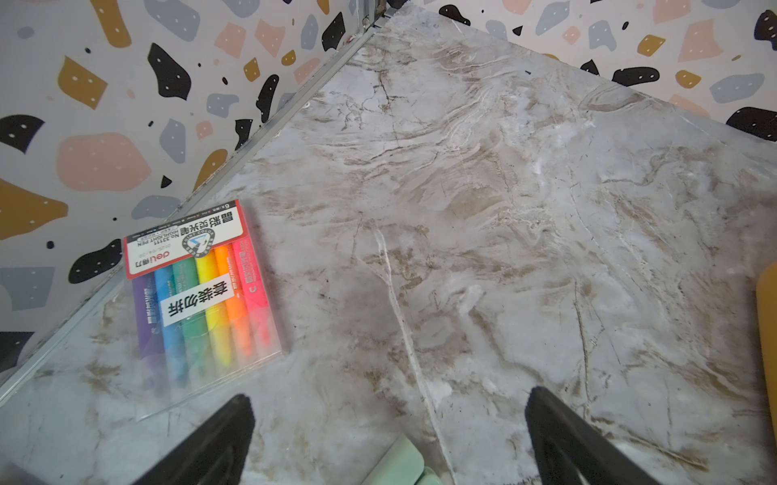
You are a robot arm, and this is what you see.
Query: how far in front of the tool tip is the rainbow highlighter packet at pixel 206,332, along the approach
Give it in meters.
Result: The rainbow highlighter packet at pixel 206,332 is 0.089 m ahead.
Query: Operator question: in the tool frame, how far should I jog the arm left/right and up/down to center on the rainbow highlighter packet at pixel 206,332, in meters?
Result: To line the gripper up with the rainbow highlighter packet at pixel 206,332 in its own frame, it should move 0.128 m to the left and 0.049 m down.
